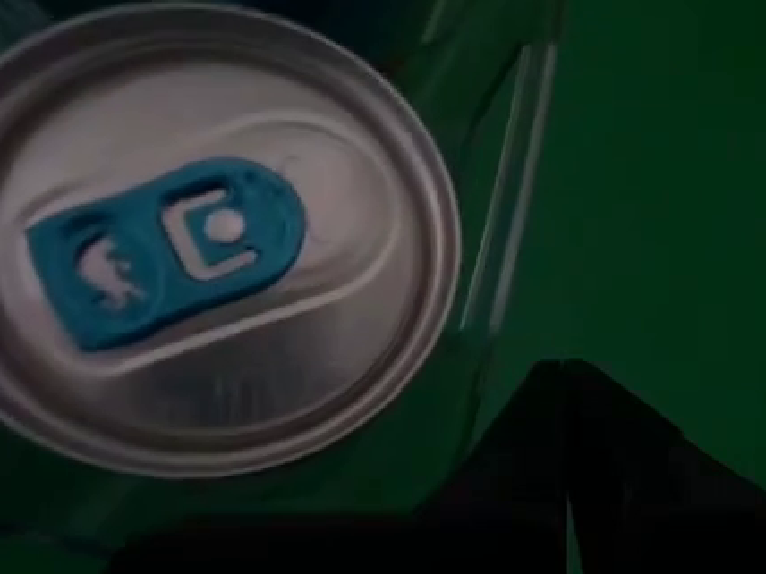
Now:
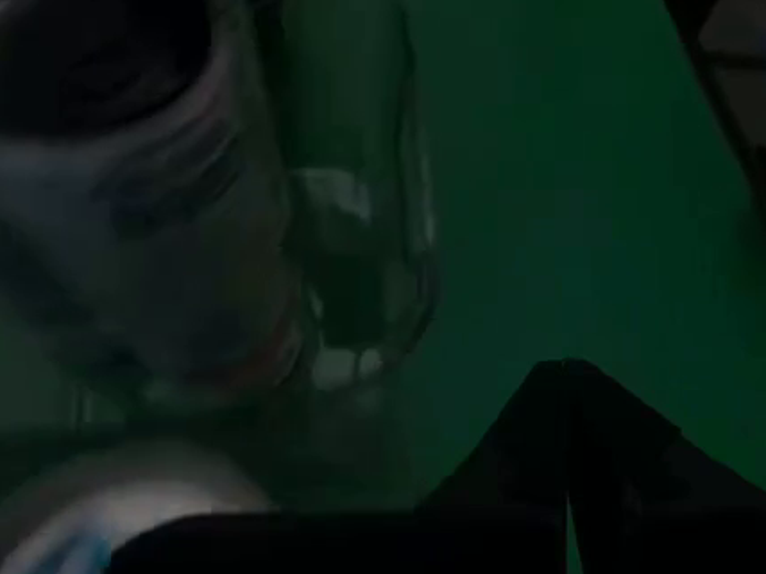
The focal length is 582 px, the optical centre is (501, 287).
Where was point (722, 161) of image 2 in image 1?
out of view
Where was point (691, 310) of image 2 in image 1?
[752, 108]
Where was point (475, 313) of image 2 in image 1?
[563, 8]
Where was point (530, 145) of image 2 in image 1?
out of view
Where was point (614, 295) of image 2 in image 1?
[691, 60]
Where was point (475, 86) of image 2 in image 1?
out of view
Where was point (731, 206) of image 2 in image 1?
out of view
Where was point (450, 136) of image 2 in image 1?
out of view
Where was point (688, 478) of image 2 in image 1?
on the gripper
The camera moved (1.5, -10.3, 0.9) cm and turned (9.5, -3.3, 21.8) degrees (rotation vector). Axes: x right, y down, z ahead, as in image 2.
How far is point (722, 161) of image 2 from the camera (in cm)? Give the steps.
Same point in image 1: out of view, so can't triangulate
Depth ≈ 35.9 cm
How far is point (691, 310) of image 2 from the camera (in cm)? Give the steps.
Same point in image 1: (752, 108)
Lens distortion: small
Without the rotation = (752, 108) rotated by (-9.5, 3.3, -21.8) degrees = (713, 121)
Parallax in y = 121 − 310 = -189 px
Pixels from centre = 121 − 287 = -166 px
Depth = (focal length × move down − pixels from centre × move ahead) / parallax = (582 × (-10.3) − (-166) × 0.9) / (-189) = (-5994.6 − (-149.4)) / (-189) = -5845.2 / (-189) = 30.9 cm
